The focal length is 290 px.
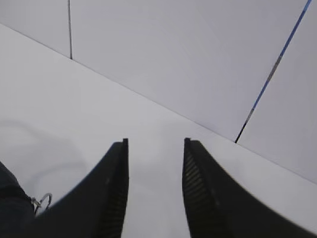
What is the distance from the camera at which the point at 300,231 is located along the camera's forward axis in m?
0.06

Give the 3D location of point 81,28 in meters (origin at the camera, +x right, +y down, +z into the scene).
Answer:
(-0.157, -0.185, 0.582)

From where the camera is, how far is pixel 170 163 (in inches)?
19.03

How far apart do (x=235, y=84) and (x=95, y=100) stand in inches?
10.59

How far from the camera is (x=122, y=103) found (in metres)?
0.57

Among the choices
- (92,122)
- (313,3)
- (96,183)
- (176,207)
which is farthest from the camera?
(92,122)

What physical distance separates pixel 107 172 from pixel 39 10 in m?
0.63

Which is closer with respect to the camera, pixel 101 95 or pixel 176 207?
pixel 176 207

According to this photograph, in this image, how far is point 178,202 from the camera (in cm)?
43.4

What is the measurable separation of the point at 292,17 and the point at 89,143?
0.36m

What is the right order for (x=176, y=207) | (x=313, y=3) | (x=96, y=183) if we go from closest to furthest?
(x=96, y=183) < (x=313, y=3) < (x=176, y=207)

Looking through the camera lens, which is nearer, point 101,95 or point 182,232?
point 182,232

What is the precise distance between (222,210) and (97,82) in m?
0.56

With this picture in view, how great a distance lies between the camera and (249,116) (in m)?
0.49

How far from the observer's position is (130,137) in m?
0.51

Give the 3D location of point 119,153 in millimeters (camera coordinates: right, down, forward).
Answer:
(-14, 12, 103)

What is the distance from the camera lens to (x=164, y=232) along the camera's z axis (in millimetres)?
400

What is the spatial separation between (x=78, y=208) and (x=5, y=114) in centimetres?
50.0

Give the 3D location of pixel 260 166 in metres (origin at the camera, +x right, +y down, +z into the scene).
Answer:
(0.175, 0.080, 0.508)

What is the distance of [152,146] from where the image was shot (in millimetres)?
504

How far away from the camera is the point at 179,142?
1.703 ft

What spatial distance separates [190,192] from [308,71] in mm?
362

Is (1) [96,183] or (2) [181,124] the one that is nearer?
(1) [96,183]
